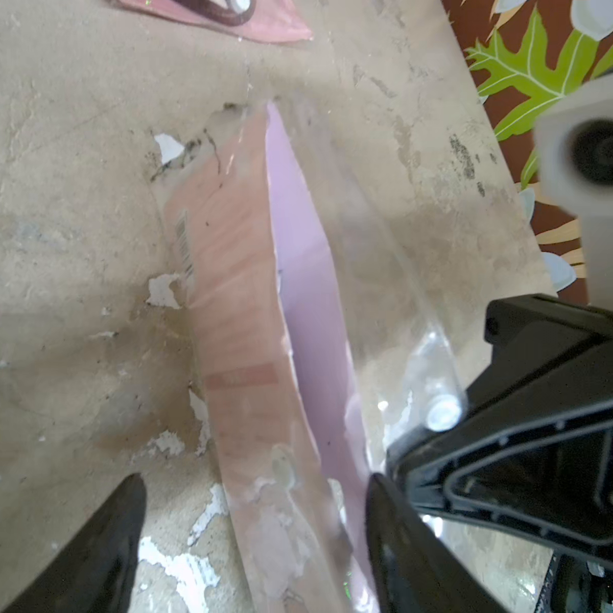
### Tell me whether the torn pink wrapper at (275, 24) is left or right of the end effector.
It's right for the torn pink wrapper at (275, 24).

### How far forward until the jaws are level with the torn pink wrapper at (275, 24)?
I'd say 0.264 meters.

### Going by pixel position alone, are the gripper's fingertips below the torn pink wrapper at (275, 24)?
Yes.

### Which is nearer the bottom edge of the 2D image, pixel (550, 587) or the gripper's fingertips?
Pixel (550, 587) is closer to the bottom edge than the gripper's fingertips.

